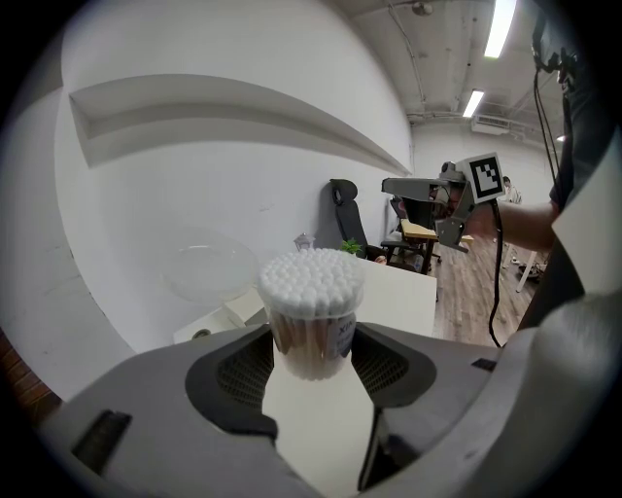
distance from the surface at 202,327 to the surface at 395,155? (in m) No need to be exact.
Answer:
Around 2.59m.
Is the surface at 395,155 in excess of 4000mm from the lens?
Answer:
No.
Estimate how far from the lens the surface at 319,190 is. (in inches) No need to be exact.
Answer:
Around 35in.
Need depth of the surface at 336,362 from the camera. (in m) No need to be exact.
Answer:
Around 0.08m.
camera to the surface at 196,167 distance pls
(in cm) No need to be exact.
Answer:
Around 38cm.
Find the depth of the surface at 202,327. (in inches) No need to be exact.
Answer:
Around 15in.
